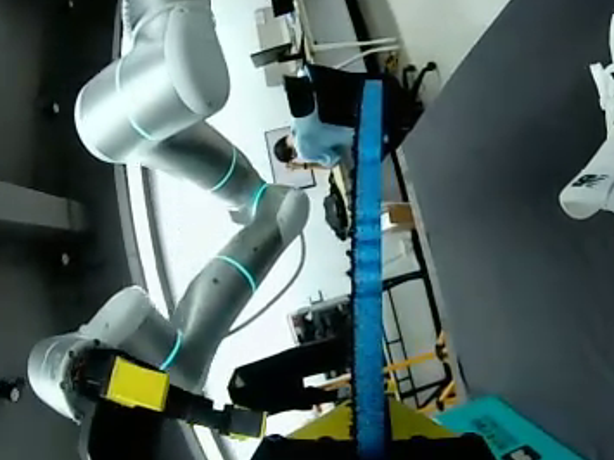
what is distance of the spot at <507, 113> to the camera
0.45 m
Work out how far the spot at <185, 223> is from the camera's viewpoint.
3.33 m
Tell me the distance between the spot at <239, 127> and the spot at <172, 440>.
2.95 m
what depth is the spot at <172, 440> at
2.76 m
From this vantage point, how far off is the spot at <518, 31>?
0.37 m
Estimate the distance between the camera and the spot at <239, 127>.
3.39 m
Estimate the true distance between the spot at <518, 31> and the spot at <185, 223>.
3.29 m
How much is the distance from the spot at <398, 272> to the spot at <507, 113>?
3.01 m
